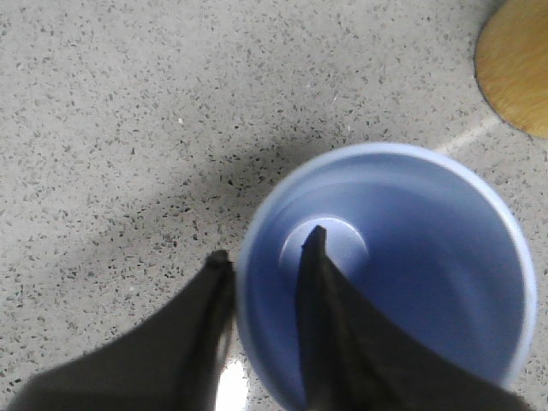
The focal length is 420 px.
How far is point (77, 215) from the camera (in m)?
0.216
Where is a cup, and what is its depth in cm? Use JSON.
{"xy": [429, 243], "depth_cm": 15.1}
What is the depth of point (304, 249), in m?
0.134
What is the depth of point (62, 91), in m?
0.225
